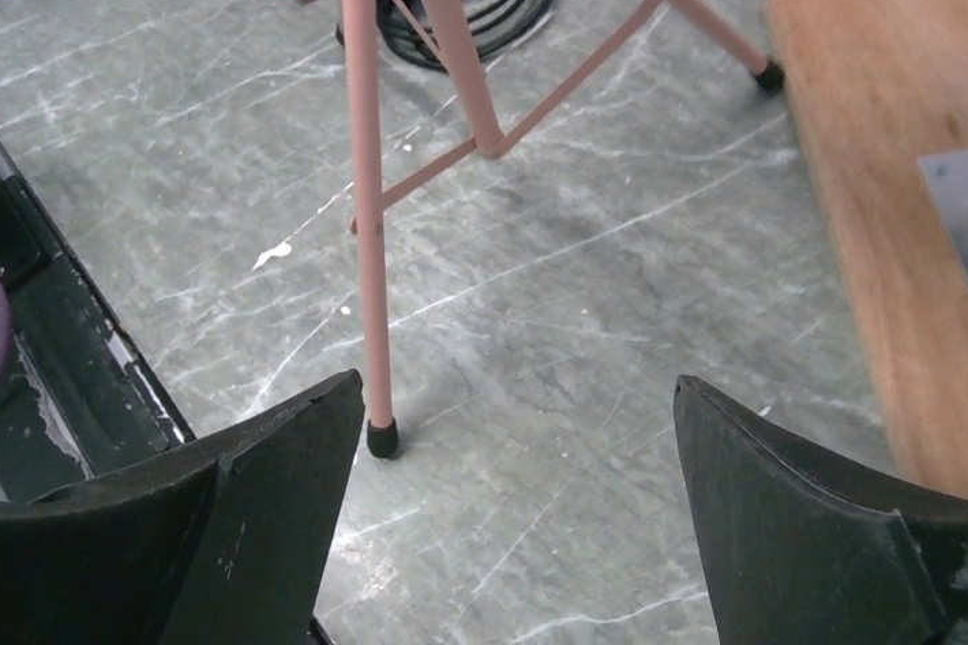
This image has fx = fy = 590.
Suppose the photo fades out column by column, beginning on the left. Is the brown wooden board at 933,71 gone before the middle of the picture?
no
From the middle of the image, which direction, left or right, should a sideways sweep go so that it reaches the border having never met the brown wooden board at 933,71?
left
